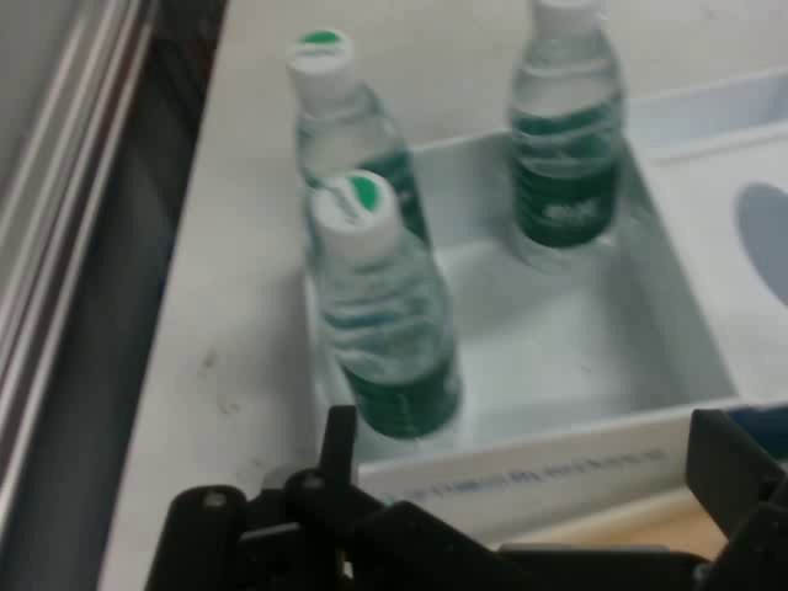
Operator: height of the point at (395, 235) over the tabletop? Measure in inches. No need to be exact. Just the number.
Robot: 7
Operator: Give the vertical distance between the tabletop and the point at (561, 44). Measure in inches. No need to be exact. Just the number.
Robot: 7
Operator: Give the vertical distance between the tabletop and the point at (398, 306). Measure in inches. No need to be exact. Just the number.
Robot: 6
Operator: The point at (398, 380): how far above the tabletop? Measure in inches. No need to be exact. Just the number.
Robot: 4
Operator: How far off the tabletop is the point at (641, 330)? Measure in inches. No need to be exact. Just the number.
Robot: 0
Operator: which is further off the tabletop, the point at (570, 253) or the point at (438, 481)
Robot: point at (438, 481)
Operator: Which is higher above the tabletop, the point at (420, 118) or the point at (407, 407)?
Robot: point at (407, 407)
